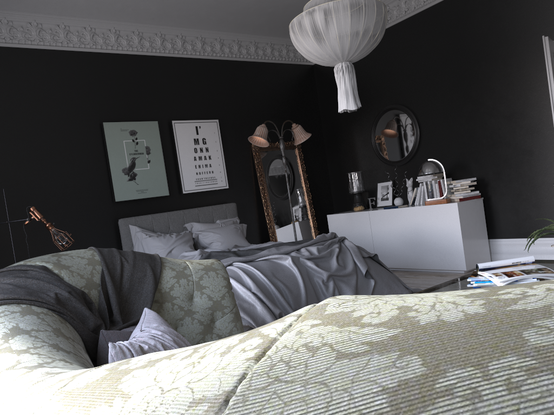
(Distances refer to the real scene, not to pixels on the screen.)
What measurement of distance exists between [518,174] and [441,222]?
1.07 metres

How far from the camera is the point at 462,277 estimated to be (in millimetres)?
3074

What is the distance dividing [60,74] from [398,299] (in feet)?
21.7

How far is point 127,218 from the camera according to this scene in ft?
20.7

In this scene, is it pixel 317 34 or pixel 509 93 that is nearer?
pixel 317 34

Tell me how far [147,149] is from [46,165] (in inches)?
51.3

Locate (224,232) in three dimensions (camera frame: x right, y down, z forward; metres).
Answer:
(-0.71, 0.20, 6.49)

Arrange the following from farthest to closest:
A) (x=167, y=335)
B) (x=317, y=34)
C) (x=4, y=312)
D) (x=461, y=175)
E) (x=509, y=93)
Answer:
(x=461, y=175) > (x=509, y=93) > (x=317, y=34) > (x=167, y=335) > (x=4, y=312)

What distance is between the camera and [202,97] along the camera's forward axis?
7.19 m

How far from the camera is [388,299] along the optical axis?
0.38 m

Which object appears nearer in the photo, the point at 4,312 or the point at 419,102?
the point at 4,312

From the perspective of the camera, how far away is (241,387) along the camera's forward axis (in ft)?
1.03

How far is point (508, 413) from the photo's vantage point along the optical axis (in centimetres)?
23

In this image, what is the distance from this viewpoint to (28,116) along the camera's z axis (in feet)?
19.1

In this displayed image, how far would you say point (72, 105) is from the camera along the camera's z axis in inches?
241

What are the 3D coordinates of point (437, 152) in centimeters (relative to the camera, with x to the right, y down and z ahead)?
(225, -90, 671)

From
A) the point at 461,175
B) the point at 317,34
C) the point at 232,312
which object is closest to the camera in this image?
the point at 232,312

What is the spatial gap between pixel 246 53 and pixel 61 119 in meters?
3.08

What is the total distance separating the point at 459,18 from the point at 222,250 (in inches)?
167

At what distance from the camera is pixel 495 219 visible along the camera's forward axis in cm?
616

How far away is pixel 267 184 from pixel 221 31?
2.44 m

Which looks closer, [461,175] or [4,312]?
[4,312]

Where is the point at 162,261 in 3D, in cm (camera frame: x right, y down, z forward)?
(-61, 24, 255)
